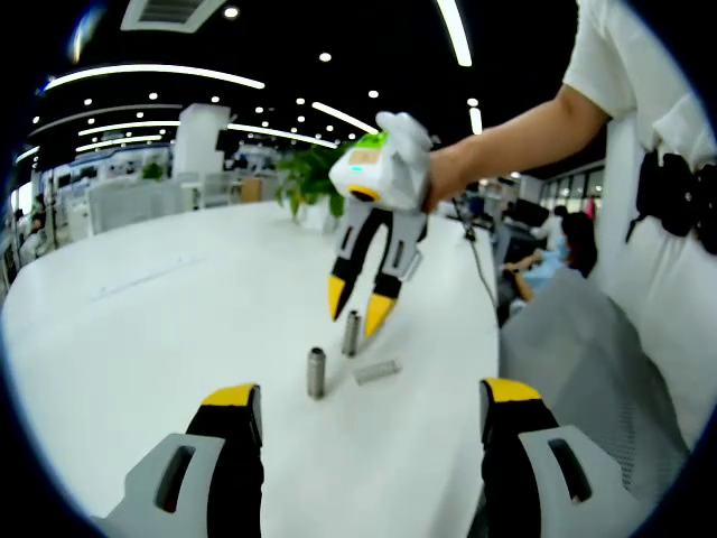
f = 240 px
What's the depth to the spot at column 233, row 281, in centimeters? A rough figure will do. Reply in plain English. The range from the camera to the spot at column 233, row 281 is 38 centimeters.
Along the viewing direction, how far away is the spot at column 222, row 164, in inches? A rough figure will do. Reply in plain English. From where the picture was taken, the spot at column 222, row 164 is about 167 inches away.
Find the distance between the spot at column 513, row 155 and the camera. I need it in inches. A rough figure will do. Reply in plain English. The depth of the spot at column 513, row 155 is 8 inches.
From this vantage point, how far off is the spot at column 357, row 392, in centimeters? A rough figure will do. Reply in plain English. The estimated depth of the spot at column 357, row 392 from the camera is 22 centimeters.
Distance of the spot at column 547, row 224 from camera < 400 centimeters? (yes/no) Yes
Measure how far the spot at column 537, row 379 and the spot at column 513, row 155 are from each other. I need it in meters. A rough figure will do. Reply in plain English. A straight line from the spot at column 537, row 379 to the spot at column 513, row 155 would be 0.26 meters long.
